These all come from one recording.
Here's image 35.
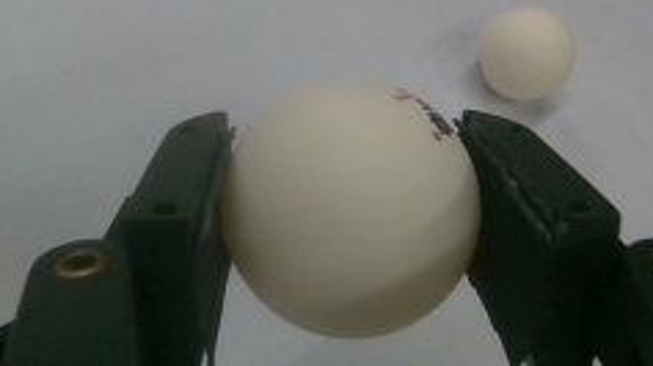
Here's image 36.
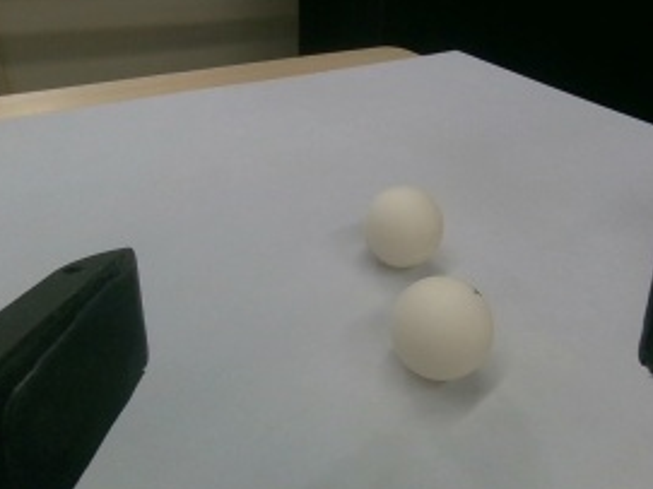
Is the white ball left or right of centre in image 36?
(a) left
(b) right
(b) right

